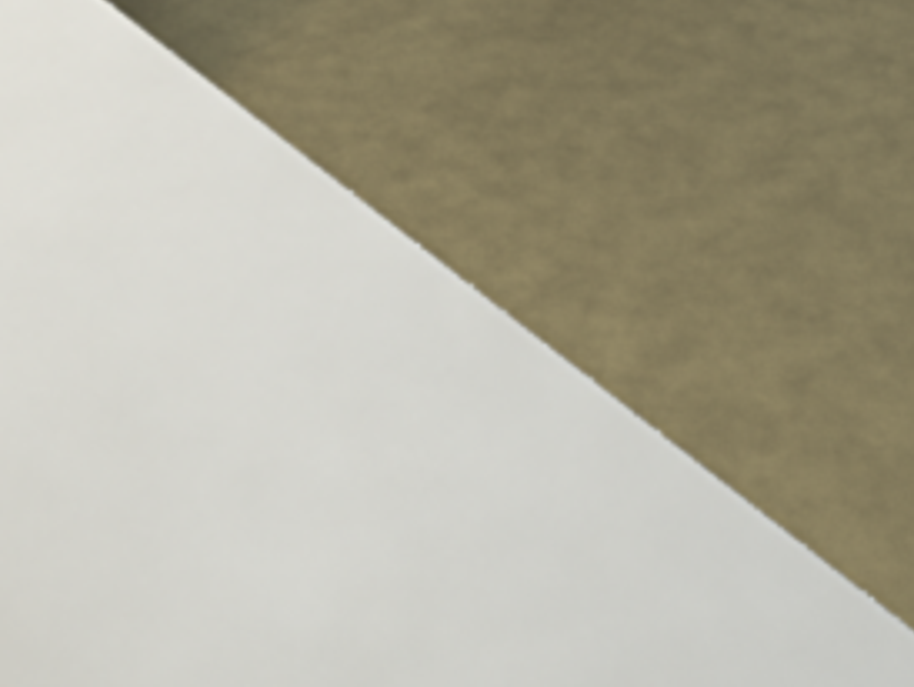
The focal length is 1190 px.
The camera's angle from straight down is 48 degrees.
